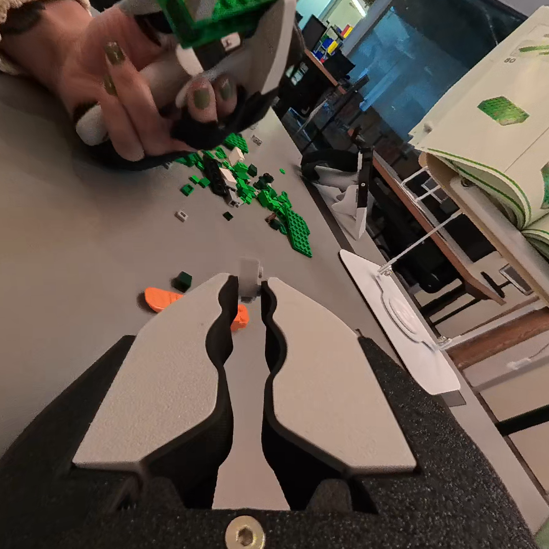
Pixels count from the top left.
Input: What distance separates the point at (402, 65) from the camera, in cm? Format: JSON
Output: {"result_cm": 494.7}
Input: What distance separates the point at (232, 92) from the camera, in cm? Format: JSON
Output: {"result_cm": 19.2}
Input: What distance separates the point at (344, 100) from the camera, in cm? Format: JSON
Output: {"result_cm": 374.2}
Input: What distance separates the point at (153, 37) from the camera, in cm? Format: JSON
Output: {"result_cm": 21.0}
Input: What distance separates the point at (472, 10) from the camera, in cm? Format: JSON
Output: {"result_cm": 444.8}
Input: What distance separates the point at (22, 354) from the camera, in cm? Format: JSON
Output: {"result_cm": 12.5}
